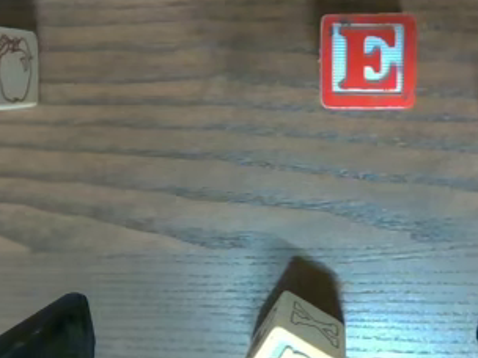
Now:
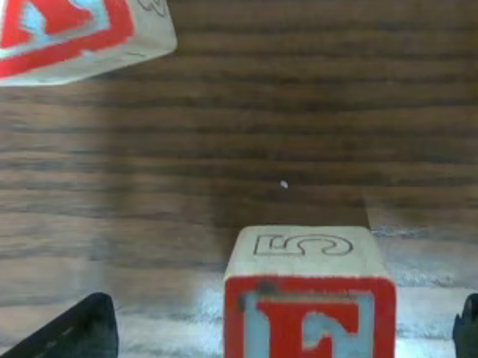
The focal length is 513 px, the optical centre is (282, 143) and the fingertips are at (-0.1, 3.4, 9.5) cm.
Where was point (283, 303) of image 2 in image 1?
[353, 30]
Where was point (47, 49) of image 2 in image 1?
out of view
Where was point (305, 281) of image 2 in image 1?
[366, 17]
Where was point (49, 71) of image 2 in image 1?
out of view
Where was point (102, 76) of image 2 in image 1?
out of view
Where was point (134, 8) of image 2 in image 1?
out of view
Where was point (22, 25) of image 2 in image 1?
out of view
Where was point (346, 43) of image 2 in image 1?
out of view
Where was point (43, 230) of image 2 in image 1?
[202, 30]
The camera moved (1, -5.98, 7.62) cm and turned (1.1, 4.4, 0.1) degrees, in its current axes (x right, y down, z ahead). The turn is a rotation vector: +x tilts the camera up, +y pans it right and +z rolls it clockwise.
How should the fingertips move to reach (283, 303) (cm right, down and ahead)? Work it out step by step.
In image 1: (353, 30)
Lens distortion: small
With the camera's turn undone = (353, 30) rotated by (-1.1, -4.4, -0.1) degrees = (313, 41)
Parallax in y = 41 - 303 = -262 px
Pixels from centre = 41 - 143 = -102 px
Depth = (focal length × move down - pixels from centre × move ahead) / parallax = (513 × (-5.98) - (-102) × 7.62) / (-262) = (-3067.74 - (-777.24)) / (-262) = -2290.5 / (-262) = 8.7 cm
Right of the camera = (x - centre x) × depth / focal length = (283 - 282) × 8.7 / 513 = 0.0 cm
Down from the camera = (y - centre y) × depth / focal length = (303 - 143) × 8.7 / 513 = 2.7 cm
Offset = (right, down, depth) - fingertips = (0.0, 2.7, 8.7) - (-0.1, 3.4, 9.5) = (0.1, -0.7, -0.8) cm
Would closing now pinch that exact spot? yes
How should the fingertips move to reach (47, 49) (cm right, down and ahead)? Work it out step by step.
In image 1: out of view, so can't triangulate
Depth ≈ 8.3 cm
Right of the camera = (x - centre x) × depth / focal length = (47 - 282) × 8.3 / 513 = -3.8 cm
Down from the camera = (y - centre y) × depth / focal length = (49 - 143) × 8.3 / 513 = -1.5 cm
Offset = (right, down, depth) - fingertips = (-3.8, -1.5, 8.3) - (-0.1, 3.4, 9.5) = (-3.7, -4.9, -1.2) cm
Would closing now pinch that exact spot? no
